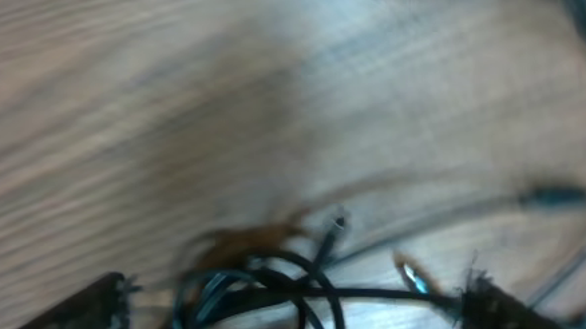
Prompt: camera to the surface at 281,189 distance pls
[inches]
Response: 8.1

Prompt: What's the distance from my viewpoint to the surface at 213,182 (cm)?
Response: 20.4

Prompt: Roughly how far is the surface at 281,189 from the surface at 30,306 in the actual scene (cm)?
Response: 13.8

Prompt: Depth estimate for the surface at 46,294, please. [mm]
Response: 216

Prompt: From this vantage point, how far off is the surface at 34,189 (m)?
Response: 0.203

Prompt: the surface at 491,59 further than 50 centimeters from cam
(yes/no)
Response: No

